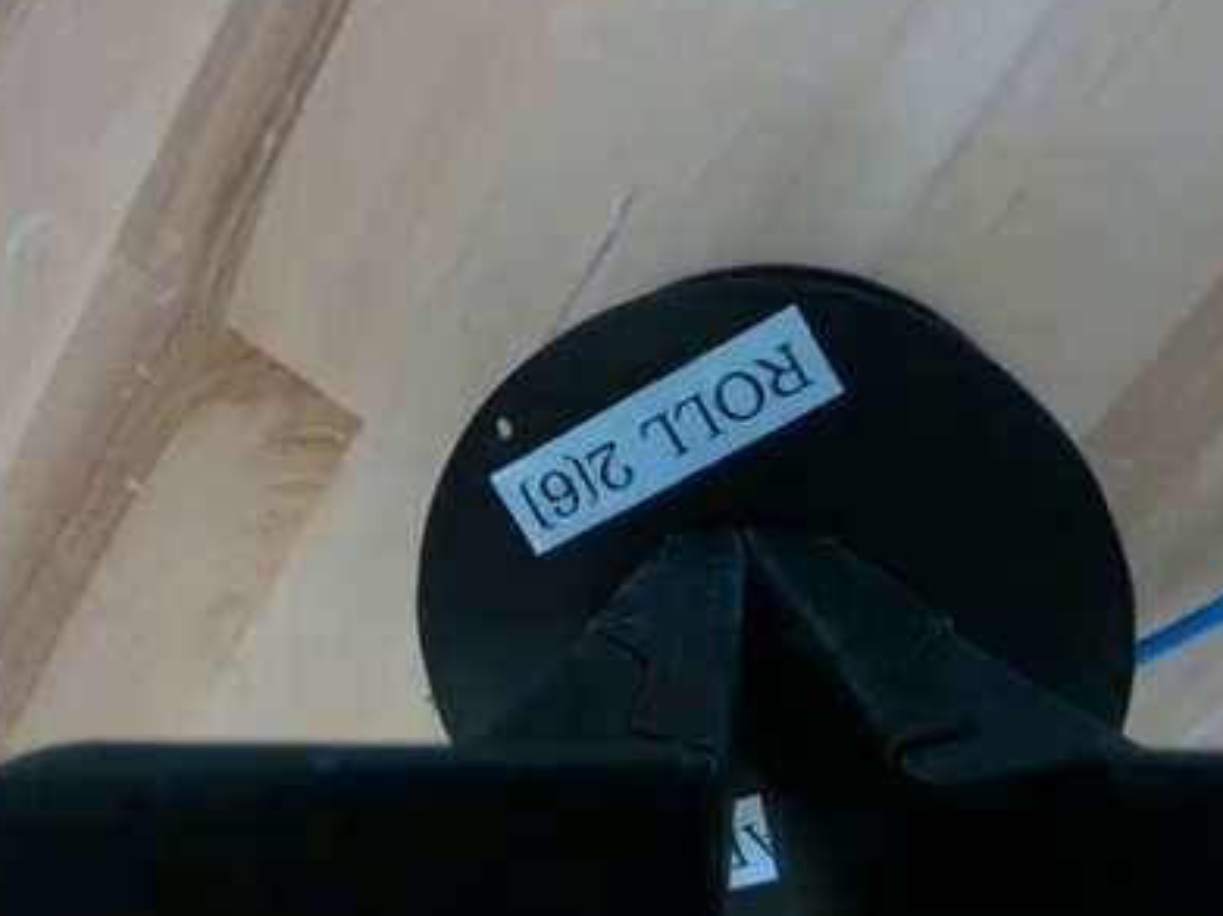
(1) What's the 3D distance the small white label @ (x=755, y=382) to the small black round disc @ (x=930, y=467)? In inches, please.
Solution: 0.7 inches
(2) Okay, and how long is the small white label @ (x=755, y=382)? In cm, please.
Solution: 3.5 centimetres
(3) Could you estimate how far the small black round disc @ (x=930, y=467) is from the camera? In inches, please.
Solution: 3.8 inches
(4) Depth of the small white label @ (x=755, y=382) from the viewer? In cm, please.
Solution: 9.8 centimetres
